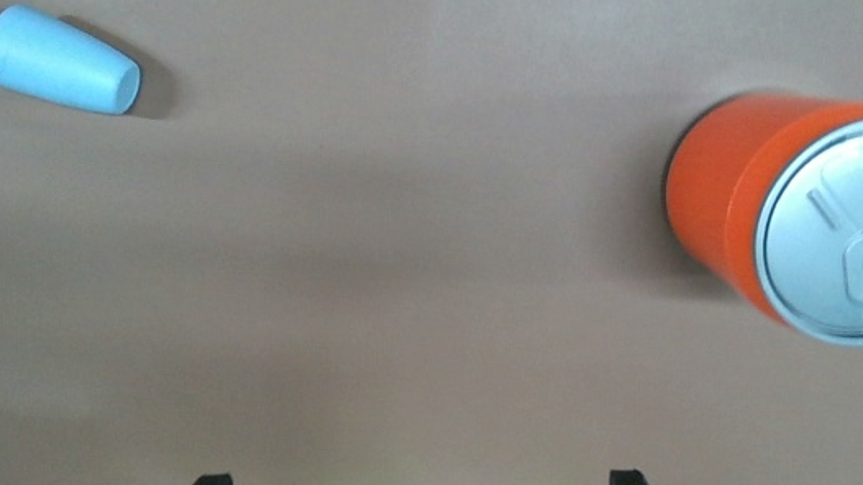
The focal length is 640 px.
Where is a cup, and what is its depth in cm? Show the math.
Location: (59, 61)
Edges: (50, 101), (75, 28)
Span in the image = √((75 − 50)² + (101 − 28)²) = 77 px
Actual span ≈ 7.0 cm
Depth = focal length × actual span ÷ span in the image = 640 × 7.0 ÷ 77 = 58.2 cm
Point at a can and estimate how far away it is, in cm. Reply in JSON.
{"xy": [831, 217], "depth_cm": 43.5}
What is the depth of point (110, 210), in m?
0.661
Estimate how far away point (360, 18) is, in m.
0.597
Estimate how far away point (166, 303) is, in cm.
68.9
